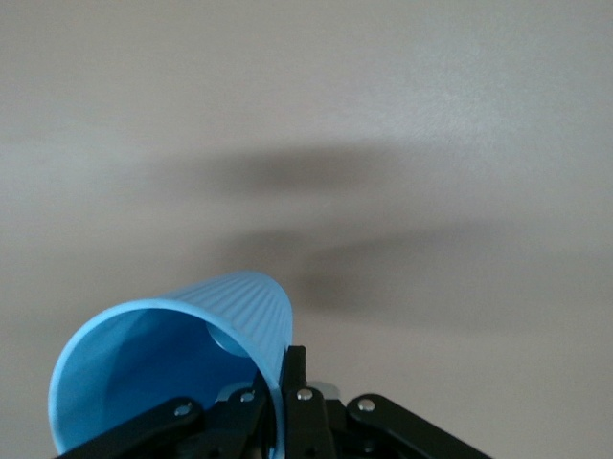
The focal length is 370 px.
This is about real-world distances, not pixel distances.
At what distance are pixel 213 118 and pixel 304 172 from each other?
0.074 metres

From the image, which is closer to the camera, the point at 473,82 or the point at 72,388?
the point at 72,388

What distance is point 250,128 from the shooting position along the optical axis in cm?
25.7

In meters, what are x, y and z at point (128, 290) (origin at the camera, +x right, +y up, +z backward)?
(-0.145, -0.048, -0.297)

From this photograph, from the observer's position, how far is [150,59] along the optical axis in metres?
0.255

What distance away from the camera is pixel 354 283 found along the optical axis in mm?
272

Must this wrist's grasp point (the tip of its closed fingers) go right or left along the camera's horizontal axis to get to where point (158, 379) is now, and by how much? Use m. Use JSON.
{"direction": "left", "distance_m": 0.063}

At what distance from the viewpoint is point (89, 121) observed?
0.272 m

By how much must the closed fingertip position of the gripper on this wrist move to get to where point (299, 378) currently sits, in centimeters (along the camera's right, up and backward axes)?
(0.7, 0.7, 3.2)

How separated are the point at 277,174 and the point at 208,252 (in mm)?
81

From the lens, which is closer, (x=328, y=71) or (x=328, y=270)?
(x=328, y=71)

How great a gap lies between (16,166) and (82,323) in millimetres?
136

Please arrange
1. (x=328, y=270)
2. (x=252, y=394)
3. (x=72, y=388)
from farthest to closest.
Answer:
1. (x=328, y=270)
2. (x=72, y=388)
3. (x=252, y=394)

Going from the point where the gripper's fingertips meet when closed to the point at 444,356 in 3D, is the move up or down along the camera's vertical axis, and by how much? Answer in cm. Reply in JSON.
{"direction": "down", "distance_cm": 3.2}

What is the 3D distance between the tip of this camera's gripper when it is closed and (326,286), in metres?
0.116

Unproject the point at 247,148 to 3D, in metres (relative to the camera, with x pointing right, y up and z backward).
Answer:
(-0.043, 0.058, -0.260)

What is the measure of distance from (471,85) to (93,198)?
0.282 m

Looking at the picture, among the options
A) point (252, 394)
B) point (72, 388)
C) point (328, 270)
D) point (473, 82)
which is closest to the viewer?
point (252, 394)

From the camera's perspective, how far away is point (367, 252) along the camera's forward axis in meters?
0.266

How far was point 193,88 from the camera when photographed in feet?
0.839

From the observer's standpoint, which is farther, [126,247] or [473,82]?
[126,247]

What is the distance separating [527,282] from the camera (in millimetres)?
250

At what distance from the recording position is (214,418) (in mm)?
110

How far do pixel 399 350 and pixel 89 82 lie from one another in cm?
30.0

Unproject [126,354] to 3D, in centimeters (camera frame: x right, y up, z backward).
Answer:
(-8.3, -5.6, -16.7)

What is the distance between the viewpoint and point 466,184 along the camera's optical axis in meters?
0.243

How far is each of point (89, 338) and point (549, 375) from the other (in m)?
0.288
